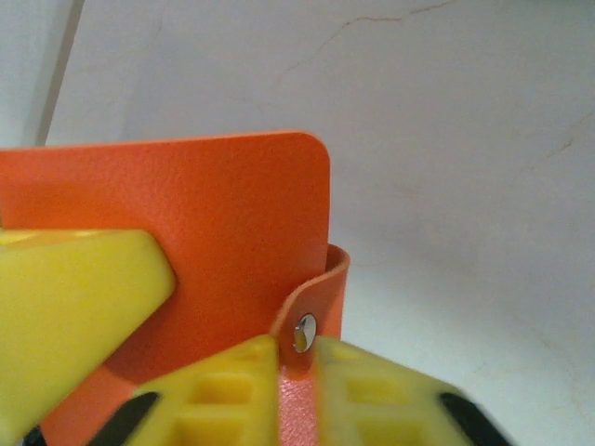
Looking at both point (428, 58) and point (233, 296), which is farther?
point (428, 58)

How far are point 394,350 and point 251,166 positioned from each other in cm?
16.0

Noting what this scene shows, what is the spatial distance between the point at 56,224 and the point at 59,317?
0.145 feet

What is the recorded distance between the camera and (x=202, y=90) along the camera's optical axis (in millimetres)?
326

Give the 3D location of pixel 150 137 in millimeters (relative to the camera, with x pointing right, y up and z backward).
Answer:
(-144, 85, -359)

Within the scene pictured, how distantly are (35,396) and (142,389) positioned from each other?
0.018 meters

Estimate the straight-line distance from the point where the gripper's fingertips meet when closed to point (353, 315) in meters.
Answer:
0.138

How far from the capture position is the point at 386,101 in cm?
23.0

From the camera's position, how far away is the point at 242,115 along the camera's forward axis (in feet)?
0.970

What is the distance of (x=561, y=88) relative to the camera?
0.593ft

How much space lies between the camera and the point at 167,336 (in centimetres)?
11.1

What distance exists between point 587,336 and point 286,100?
22.7 centimetres

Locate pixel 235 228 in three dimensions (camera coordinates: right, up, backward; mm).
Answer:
(-17, -1, -101)

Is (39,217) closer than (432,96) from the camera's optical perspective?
Yes

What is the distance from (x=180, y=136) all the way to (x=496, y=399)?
0.307m

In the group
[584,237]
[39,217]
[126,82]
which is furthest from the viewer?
[126,82]

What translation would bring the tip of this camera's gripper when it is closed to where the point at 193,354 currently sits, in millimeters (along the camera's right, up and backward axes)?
(-33, -7, -18)

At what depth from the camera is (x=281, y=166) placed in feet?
0.319

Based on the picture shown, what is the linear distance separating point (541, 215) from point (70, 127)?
500 millimetres

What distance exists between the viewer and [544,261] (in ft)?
0.580

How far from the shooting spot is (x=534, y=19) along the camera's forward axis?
19.1cm

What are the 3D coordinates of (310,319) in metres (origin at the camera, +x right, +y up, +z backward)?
(0.004, -0.028, -0.107)

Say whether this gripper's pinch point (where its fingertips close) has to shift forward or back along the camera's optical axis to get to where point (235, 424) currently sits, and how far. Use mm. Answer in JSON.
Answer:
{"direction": "back", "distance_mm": 35}

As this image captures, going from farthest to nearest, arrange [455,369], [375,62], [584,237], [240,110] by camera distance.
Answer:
1. [240,110]
2. [375,62]
3. [455,369]
4. [584,237]

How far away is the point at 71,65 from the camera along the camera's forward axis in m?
0.469

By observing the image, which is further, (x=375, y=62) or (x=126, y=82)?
(x=126, y=82)

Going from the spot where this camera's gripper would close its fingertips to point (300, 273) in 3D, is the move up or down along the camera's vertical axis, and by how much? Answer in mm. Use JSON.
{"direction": "up", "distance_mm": 19}
